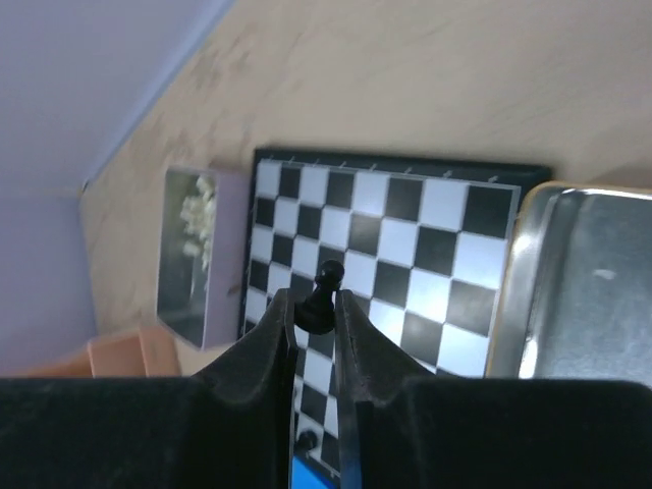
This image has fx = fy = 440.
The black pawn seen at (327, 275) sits 0.14m from the camera.
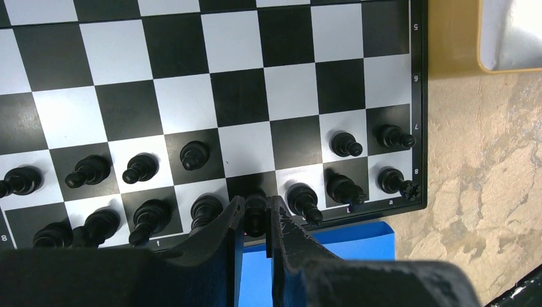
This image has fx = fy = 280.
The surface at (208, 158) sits 0.17m from the camera.
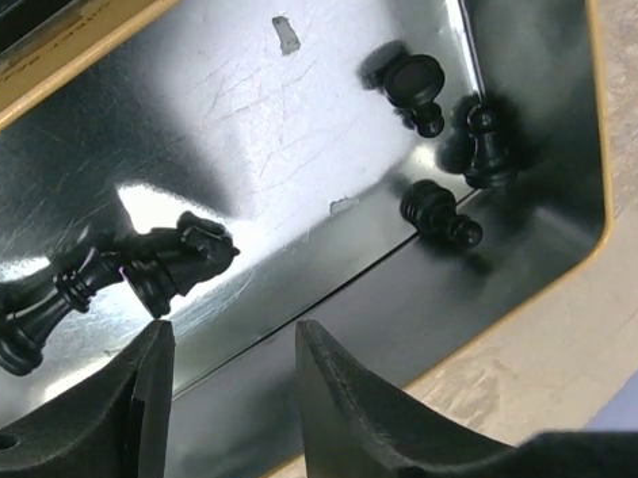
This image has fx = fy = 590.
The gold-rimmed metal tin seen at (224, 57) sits 0.14m from the camera.
